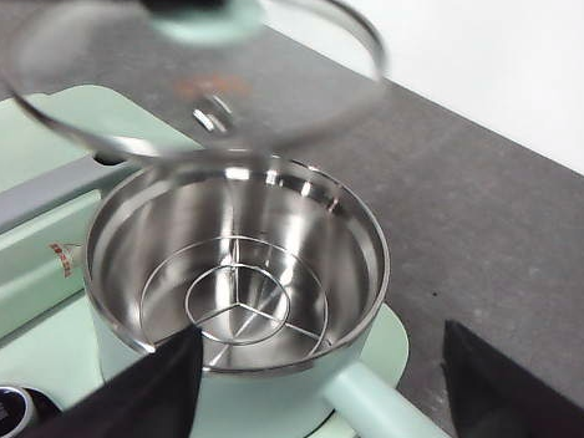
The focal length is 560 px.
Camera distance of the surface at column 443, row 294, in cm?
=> 48.6 cm
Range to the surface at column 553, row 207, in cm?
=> 60.2 cm
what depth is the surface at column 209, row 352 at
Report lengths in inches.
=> 12.8 in
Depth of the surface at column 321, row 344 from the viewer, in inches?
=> 13.0 in
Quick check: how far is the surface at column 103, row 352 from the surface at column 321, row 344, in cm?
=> 11.9 cm
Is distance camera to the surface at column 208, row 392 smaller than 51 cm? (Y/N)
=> Y
